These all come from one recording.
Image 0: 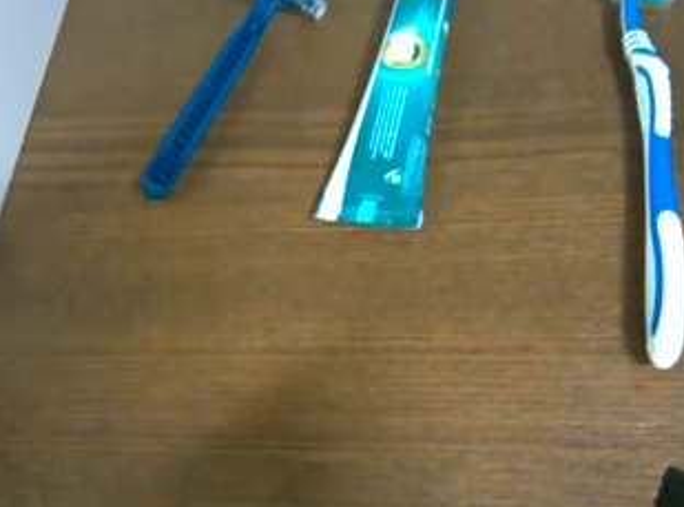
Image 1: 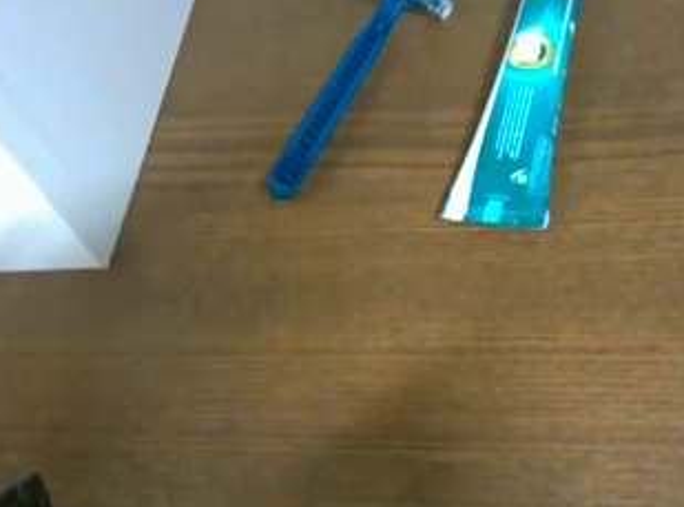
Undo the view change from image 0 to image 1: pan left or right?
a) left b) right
b) right
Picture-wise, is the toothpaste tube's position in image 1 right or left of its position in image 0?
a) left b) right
b) right
